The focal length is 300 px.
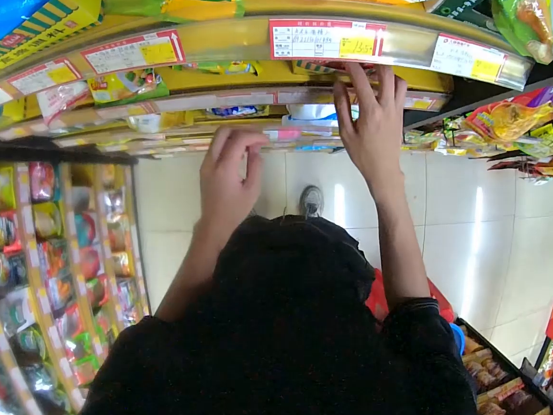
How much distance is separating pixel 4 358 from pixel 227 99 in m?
0.84

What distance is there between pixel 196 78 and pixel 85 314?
0.98 metres

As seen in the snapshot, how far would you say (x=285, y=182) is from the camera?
149.0 cm

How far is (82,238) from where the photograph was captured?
0.96 metres

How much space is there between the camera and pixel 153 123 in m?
0.54

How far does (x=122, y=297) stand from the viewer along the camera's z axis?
1254 millimetres

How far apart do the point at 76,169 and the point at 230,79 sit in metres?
0.92

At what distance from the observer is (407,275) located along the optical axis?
390 millimetres

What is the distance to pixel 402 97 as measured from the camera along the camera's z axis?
1.072 feet

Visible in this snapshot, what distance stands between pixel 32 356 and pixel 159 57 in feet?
3.23

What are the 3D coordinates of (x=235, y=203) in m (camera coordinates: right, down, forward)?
(-0.050, -0.004, 0.360)

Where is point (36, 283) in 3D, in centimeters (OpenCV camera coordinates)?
(-72.5, 24.3, 65.8)

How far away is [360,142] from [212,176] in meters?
0.19

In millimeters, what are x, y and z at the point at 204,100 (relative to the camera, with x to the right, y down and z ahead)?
(-104, -159, 407)

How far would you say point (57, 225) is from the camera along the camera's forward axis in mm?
821

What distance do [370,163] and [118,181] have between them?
1.30 metres

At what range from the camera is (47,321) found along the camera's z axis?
678 millimetres

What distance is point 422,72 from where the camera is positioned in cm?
38.4
